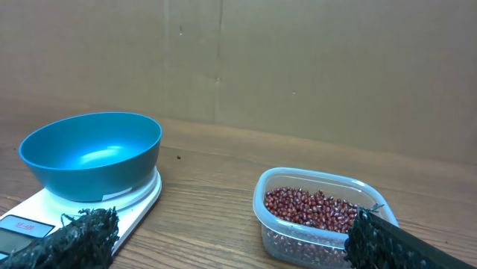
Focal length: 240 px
Query: Locate the beans with one point. Answer "can't see it" if you can't see it.
Result: 313,208
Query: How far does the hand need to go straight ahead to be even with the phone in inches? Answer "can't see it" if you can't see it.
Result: can't see it
Query: Quick check: fingertips to the scale at pixel 138,196, along the approach axis, how far in inches? Answer "can't see it" if you can't see it.
Result: Depth-wise, along the approach, the scale at pixel 138,196 lies in front of the fingers by 7.2 inches.
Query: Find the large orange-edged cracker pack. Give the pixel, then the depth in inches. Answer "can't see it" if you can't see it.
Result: can't see it
Query: Locate a bowl and estimate the distance from the camera (inches). Answer "can't see it" if you can't see it.
Result: 89,152, 14.9 inches
